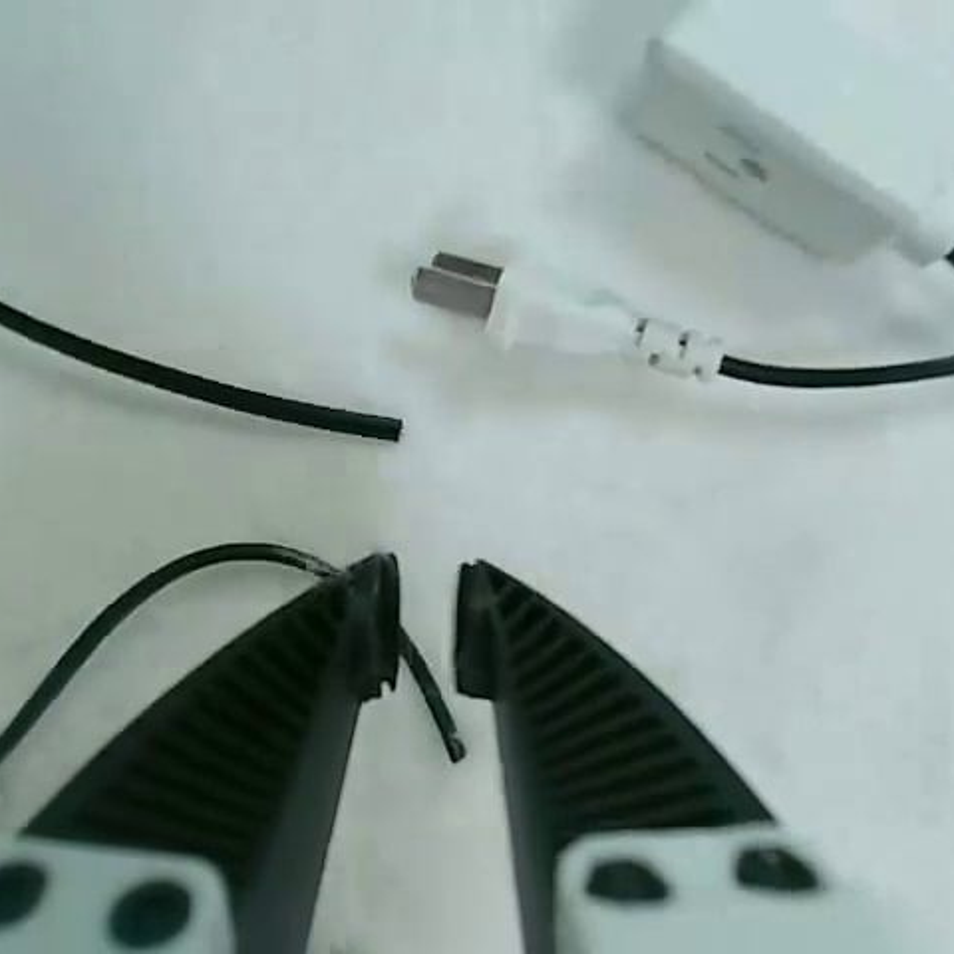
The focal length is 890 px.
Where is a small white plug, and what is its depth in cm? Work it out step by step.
Position in the image: (531, 309)
Endpoints: (413, 290), (722, 345)
Size in the image = sqrt((722 - 413)^2 + (345 - 290)^2) = 314 px
Real size: about 5.2 cm
Distance from the camera = focal length * real size / size in the image = 890 * 5.2 / 314 = 14.7 cm
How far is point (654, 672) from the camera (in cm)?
16.5
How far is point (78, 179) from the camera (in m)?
0.178
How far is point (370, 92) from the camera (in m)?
0.169
